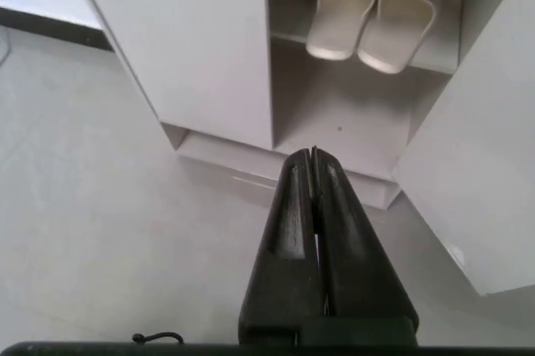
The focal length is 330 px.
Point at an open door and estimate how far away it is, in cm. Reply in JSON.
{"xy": [527, 148], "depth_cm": 39.4}
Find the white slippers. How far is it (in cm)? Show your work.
Position in the image: (374, 30)
Opposite edges: (308, 37), (424, 37)
Apparent size = 424 - 308 = 116 px
Actual size ≈ 18.9 cm
Depth = focal length * actual size / apparent size = 330 * 18.9 / 116 = 53.8 cm
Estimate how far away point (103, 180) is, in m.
0.872
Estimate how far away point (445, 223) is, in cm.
59.5
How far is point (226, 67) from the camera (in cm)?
53.0
